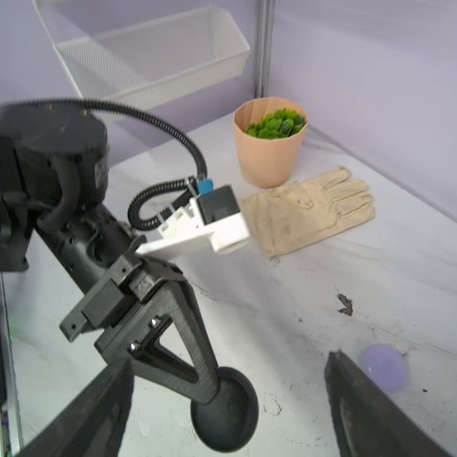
(1) how much up/down does the arm need to go, in the gripper's own frame, to face the black case near <224, 411> straight on
I need it in mm. A rough figure will do.
Solution: down: 101 mm
(2) After a 20 mm push forward along its pointing axis, is the end effector still shy of the black case near <224, 411>?
Solution: yes
